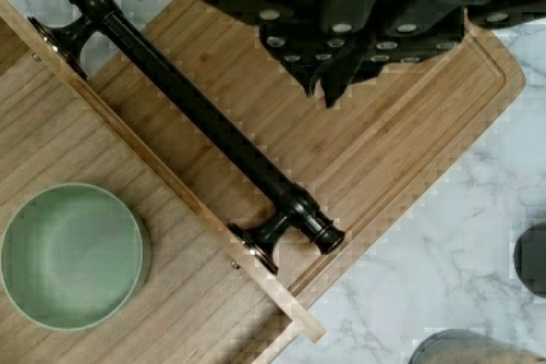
Say the depth of the cutting board. Give it in mm.
approximately 435 millimetres

Verify: width of the green bowl > 50 millimetres? (Y/N)
Y

